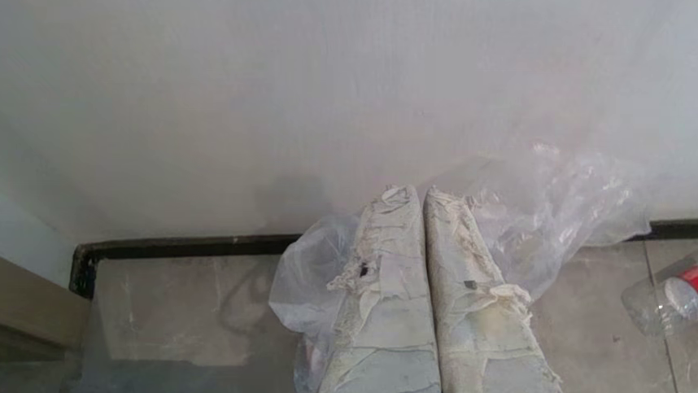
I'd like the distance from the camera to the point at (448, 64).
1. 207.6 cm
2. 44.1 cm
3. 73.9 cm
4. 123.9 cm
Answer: 2.
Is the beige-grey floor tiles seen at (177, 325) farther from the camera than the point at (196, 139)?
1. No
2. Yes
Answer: 2.
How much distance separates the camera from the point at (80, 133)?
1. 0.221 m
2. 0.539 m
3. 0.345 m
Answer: 2.
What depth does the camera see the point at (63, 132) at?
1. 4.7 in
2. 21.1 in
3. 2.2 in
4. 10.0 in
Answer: 2.
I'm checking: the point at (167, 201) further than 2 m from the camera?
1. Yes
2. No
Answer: 2.
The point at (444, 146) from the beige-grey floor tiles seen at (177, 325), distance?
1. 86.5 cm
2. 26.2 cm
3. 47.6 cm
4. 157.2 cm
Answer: 3.
